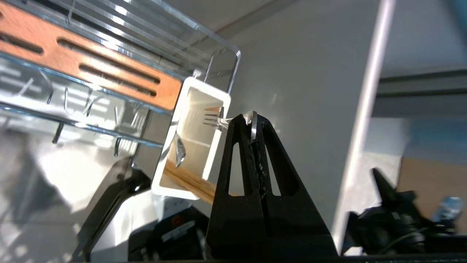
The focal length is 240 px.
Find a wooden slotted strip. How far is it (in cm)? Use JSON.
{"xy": [23, 26], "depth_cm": 23.6}
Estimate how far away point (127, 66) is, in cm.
28.4
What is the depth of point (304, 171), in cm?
23.2
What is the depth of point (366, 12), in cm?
21.6
